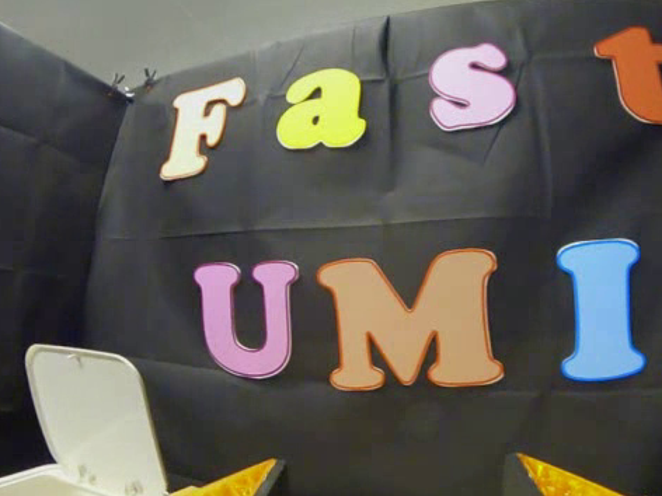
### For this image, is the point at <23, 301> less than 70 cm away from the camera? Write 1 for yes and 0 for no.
0

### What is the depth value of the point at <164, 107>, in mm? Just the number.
1437

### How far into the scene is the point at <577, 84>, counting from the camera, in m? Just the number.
0.853

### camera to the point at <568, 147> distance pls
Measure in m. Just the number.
0.818

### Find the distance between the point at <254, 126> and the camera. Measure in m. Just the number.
1.199

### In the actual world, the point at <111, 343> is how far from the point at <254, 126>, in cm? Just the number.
78.2

